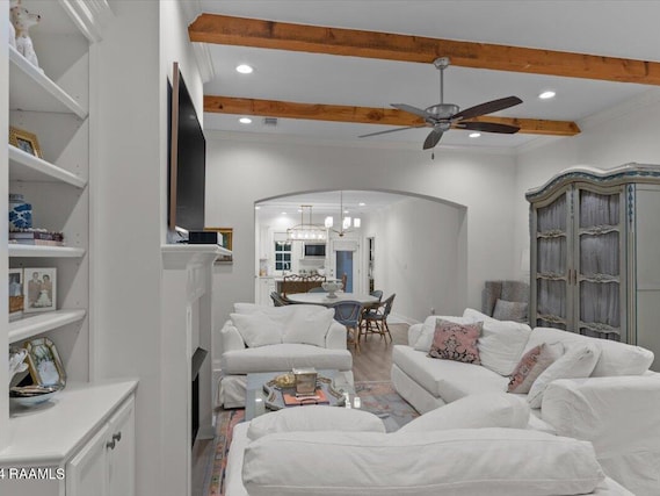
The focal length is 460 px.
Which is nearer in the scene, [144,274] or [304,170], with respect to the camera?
[144,274]

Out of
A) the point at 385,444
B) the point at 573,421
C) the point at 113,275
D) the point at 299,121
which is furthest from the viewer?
the point at 299,121

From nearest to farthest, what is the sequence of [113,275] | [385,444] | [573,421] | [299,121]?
[385,444] < [113,275] < [573,421] < [299,121]

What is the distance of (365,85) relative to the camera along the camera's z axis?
4.21m

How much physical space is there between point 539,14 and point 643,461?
2756mm

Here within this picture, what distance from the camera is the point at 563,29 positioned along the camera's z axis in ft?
10.1

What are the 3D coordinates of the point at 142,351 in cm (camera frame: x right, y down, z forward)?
(-85, 47, 207)

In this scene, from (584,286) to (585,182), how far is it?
0.97m

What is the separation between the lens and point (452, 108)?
3.45 meters

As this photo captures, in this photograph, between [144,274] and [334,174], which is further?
[334,174]

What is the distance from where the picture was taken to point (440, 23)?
303 centimetres

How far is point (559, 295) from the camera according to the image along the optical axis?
4665 millimetres

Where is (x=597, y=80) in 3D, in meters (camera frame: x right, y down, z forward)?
(2.30, -1.44, 3.92)

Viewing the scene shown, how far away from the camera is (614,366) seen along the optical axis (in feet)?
9.17

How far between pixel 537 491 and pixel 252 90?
13.0 feet

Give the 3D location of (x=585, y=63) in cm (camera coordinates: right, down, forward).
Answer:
(194, -140, 348)

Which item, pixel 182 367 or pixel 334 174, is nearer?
pixel 182 367

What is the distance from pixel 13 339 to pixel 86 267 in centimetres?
59

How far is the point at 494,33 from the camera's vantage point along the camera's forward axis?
3143 millimetres

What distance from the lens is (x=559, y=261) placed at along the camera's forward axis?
465 cm

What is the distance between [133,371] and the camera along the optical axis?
2.07 meters

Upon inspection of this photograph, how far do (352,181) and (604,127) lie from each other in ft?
9.55

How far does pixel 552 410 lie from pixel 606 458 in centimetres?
38
